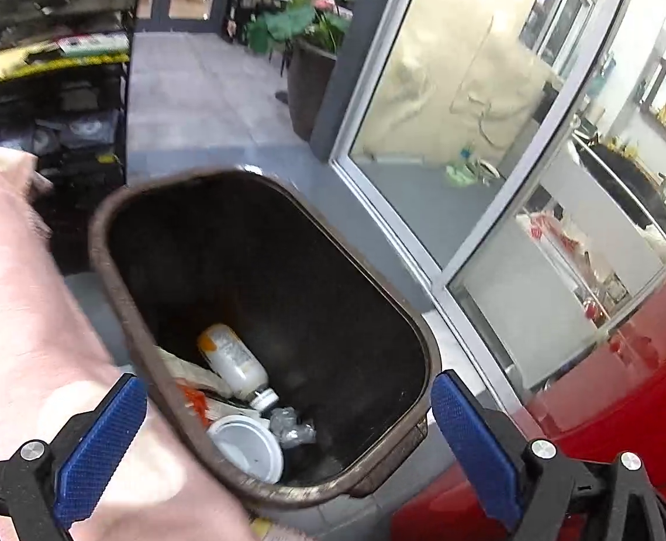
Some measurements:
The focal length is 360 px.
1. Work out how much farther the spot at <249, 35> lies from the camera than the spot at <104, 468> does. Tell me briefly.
Something like 163.5 centimeters.
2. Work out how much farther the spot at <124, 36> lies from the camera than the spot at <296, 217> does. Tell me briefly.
Something like 10.3 centimeters.
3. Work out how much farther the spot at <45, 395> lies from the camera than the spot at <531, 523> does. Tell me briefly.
Something like 6.3 centimeters.
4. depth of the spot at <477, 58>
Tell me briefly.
Depth: 152.6 centimeters.
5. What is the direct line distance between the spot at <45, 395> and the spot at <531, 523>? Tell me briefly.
roughly 17.3 centimeters
